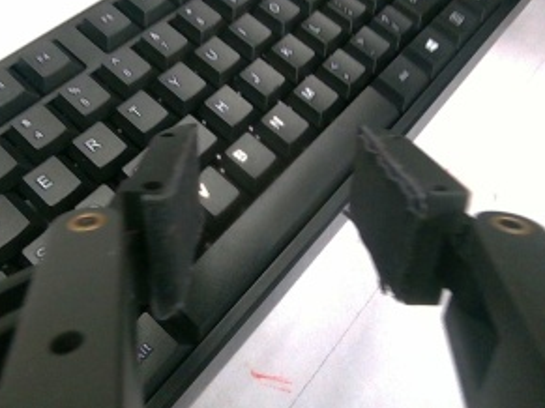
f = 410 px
Prompt: How far is the surface at <499, 70> beyond the surface at <437, 216> as seen from the camera? Give it in centimetres.
Response: 12.1

Prompt: How far is the surface at <276, 174> beyond the surface at <10, 221> as seen from the camera? Give it in centimetres.
Response: 2.7

Prompt: I'd like the distance from the camera to the keys at <133, 75>. Give it in centimetres.
Response: 14.3

Prompt: Estimate how far from the lens the surface at <214, 362> is. Give it in centimetres.
Response: 12.9

Prompt: Distance of the surface at <456, 403> from the lens? Give it in centimetres.
Response: 13.6

